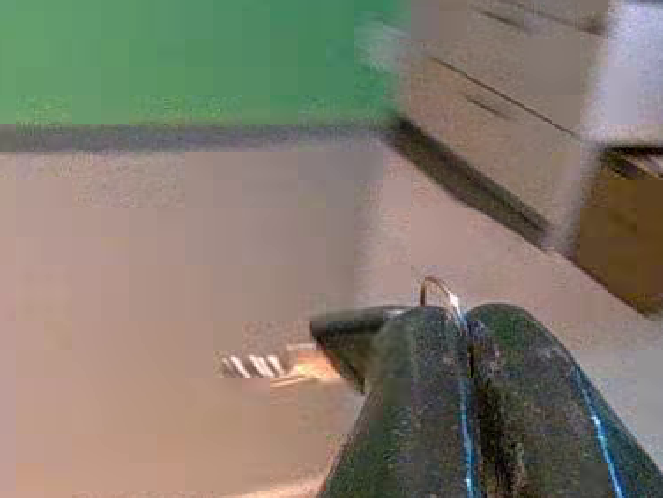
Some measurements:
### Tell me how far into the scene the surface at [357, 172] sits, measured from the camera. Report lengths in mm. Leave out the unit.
761

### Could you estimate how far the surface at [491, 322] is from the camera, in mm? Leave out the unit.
83

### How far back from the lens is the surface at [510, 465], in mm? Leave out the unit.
63

